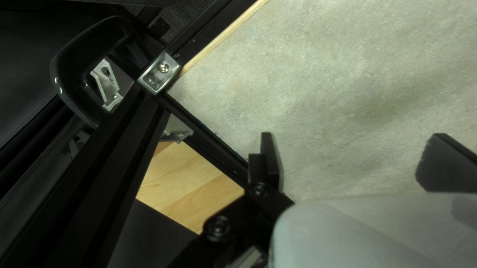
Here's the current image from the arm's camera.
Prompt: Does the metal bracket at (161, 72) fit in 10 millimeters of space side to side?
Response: no

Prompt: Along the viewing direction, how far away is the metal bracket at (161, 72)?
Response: about 230 millimeters

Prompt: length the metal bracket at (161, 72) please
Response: about 34 millimeters

